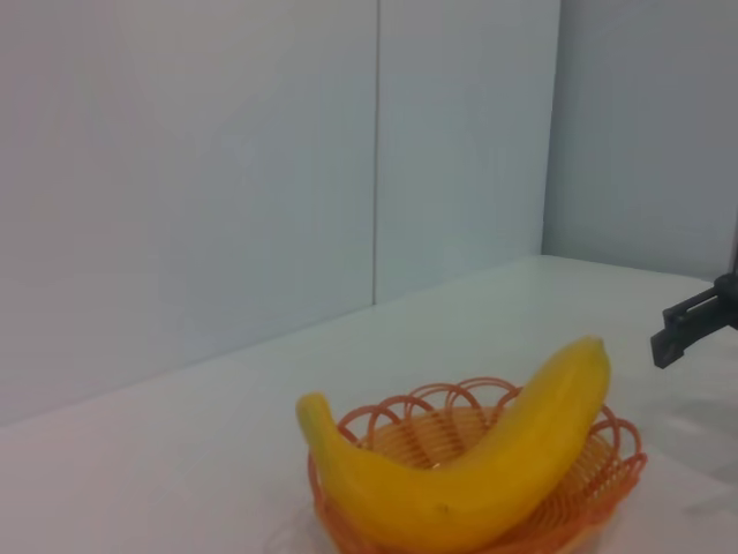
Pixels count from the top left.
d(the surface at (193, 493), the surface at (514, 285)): 52.3 centimetres
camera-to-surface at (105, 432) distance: 45.7 centimetres
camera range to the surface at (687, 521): 36.0 centimetres
